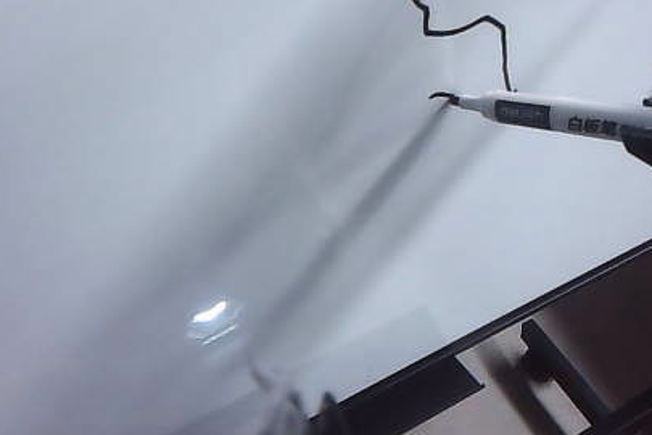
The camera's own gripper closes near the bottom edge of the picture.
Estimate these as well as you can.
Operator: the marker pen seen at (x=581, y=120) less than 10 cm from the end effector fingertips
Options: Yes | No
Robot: No
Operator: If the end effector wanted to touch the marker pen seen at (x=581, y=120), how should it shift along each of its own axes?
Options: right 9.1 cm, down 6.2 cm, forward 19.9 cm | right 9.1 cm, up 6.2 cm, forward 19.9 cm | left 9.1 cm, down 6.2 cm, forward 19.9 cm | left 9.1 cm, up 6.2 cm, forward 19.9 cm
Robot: right 9.1 cm, down 6.2 cm, forward 19.9 cm
